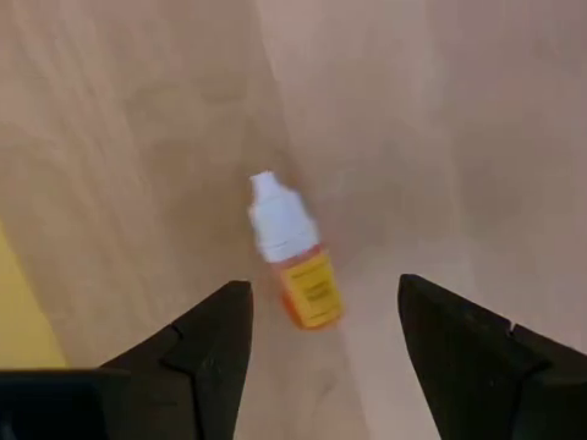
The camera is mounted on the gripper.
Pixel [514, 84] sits 4.4 in from the camera.
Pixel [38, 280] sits 5.4 in from the camera.
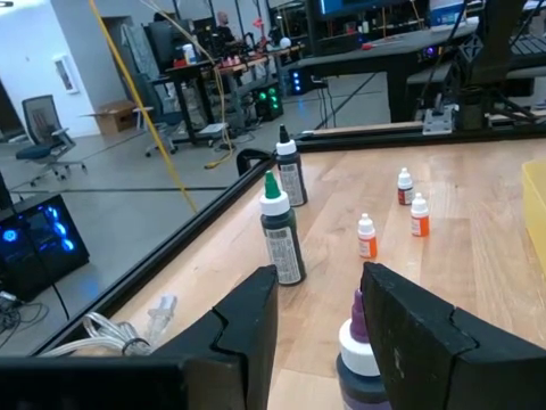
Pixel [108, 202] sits 129.4 in from the camera.
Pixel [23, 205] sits 84.3 in from the camera.
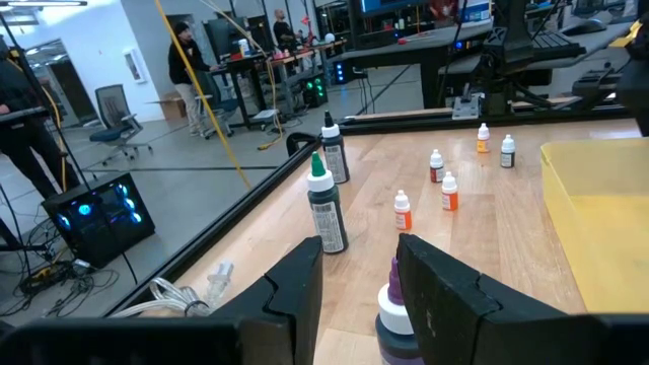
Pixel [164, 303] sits 13.0 in from the camera.
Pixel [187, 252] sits 16.3 in from the camera.
